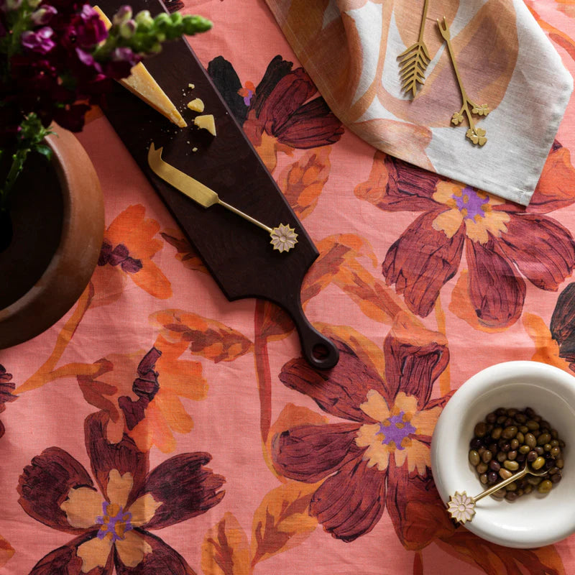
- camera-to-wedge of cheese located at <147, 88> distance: 101.4 centimetres
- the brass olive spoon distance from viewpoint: 94.6 centimetres
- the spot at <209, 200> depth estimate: 102.9 centimetres
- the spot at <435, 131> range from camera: 106.6 centimetres
